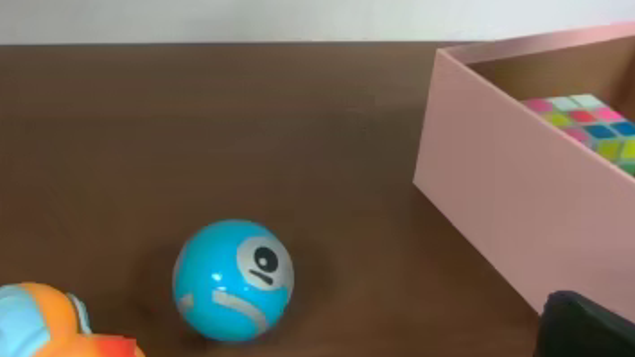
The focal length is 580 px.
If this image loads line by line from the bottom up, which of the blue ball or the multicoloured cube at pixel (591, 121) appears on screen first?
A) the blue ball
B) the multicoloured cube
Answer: A) the blue ball
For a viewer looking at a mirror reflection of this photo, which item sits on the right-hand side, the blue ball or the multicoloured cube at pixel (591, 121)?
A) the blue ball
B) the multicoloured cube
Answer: A) the blue ball
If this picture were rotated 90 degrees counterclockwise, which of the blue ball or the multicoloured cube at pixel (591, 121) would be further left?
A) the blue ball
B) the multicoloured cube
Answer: B) the multicoloured cube
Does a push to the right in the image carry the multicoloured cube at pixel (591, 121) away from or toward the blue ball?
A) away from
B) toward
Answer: A) away from
